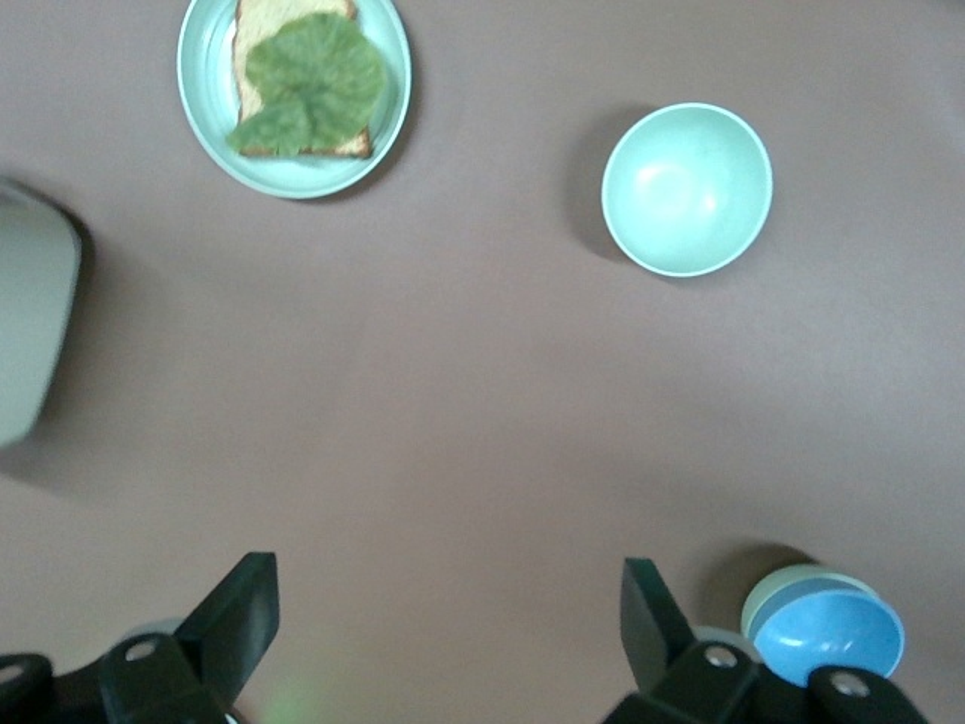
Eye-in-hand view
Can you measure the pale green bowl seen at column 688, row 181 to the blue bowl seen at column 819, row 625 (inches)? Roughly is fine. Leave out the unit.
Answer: 18
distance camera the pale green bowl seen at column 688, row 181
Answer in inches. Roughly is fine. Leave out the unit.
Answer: 20
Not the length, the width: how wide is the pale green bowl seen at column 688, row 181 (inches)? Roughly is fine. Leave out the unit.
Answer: 5
